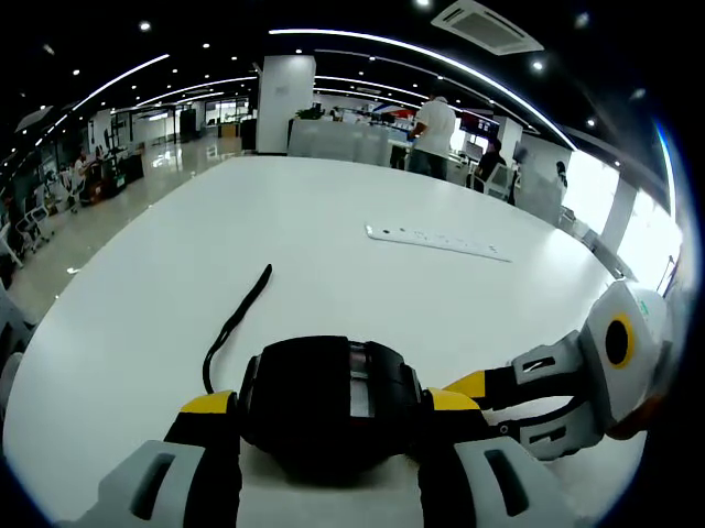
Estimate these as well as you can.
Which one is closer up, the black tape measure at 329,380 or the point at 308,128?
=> It's the black tape measure at 329,380.
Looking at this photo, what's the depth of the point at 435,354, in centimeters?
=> Its depth is about 19.0 cm.
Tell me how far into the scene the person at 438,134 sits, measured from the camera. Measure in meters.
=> Roughly 2.194 m.
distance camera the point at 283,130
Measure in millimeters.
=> The camera is 4384 mm from the point at 283,130.
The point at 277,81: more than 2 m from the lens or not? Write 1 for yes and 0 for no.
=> 1
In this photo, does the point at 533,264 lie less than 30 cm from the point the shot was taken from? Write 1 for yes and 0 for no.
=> 0
